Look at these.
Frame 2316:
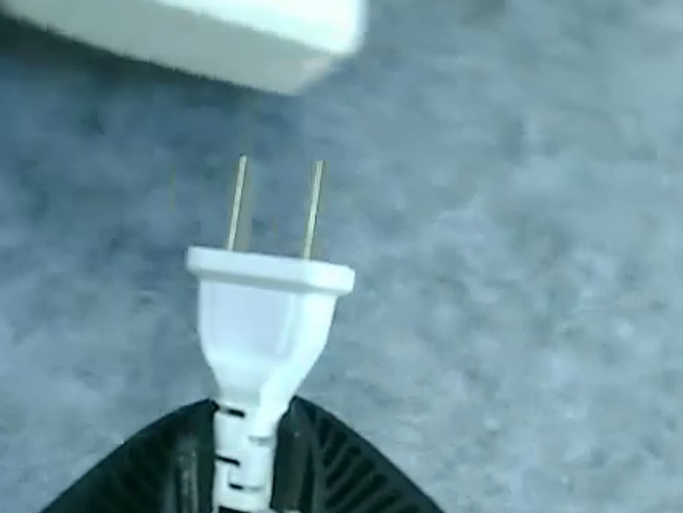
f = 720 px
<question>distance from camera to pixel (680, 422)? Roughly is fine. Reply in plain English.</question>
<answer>Maybe 16 cm.</answer>
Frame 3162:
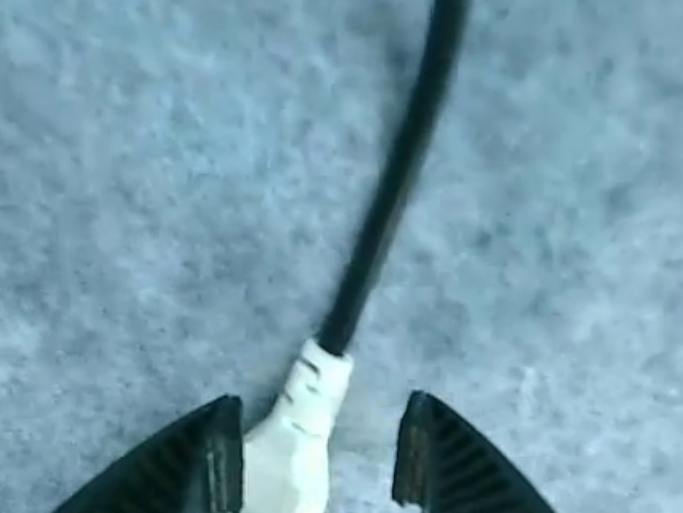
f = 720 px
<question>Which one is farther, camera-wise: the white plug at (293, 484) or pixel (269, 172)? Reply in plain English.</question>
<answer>The white plug at (293, 484), I'd say.</answer>
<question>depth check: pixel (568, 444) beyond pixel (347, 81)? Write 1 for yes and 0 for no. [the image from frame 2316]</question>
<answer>1</answer>
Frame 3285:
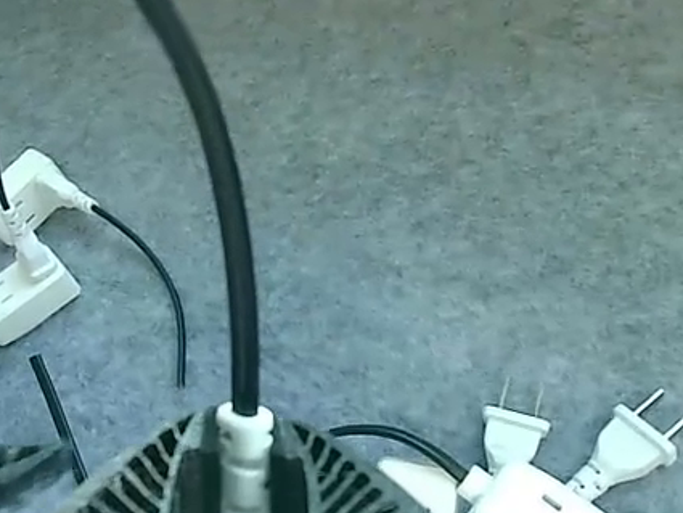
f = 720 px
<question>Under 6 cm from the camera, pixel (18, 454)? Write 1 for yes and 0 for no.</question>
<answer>0</answer>
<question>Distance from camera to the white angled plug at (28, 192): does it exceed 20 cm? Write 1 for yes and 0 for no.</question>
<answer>1</answer>
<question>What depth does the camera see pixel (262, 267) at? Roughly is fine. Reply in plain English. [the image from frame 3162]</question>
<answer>Pixel (262, 267) sits about 12 cm away.</answer>
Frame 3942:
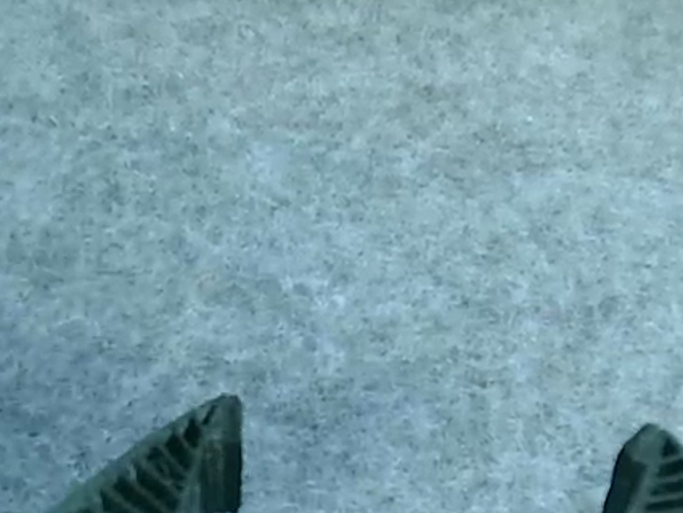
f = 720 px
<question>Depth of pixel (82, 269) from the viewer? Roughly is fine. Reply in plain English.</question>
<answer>I'd say 17 cm.</answer>
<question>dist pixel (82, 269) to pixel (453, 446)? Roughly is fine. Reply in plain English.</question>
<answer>That's roughly 10 cm.</answer>
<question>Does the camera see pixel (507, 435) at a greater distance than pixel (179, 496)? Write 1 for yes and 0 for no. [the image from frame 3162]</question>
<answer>1</answer>
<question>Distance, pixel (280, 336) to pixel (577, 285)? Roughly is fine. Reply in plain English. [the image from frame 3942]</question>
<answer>Roughly 8 cm.</answer>
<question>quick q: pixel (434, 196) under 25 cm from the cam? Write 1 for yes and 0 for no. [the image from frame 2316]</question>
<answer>1</answer>
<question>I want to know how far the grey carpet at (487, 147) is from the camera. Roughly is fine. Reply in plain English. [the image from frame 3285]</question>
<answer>It's 36 cm away.</answer>
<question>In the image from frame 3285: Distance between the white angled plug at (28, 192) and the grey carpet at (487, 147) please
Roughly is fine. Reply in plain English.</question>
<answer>Roughly 24 cm.</answer>
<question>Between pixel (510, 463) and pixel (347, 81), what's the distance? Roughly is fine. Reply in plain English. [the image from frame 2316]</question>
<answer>Approximately 9 cm.</answer>
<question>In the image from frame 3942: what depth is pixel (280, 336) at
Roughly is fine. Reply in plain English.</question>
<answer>Roughly 17 cm from the viewpoint.</answer>
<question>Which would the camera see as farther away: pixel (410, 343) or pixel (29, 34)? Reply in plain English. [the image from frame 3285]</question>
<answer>Pixel (29, 34) sits farther back.</answer>
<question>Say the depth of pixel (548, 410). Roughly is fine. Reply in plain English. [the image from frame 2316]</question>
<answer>Depth: 16 cm.</answer>
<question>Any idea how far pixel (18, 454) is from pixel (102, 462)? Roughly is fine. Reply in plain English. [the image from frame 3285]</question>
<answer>approx 17 cm</answer>
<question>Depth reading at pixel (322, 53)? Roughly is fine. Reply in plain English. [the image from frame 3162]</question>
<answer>Its depth is about 10 cm.</answer>
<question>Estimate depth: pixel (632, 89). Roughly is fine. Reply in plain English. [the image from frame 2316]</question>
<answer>About 14 cm from the camera.</answer>
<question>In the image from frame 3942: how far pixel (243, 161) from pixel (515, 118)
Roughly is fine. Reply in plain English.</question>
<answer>Approximately 8 cm.</answer>
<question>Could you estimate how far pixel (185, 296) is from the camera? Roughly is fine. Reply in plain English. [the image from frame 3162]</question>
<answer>Close to 12 cm.</answer>
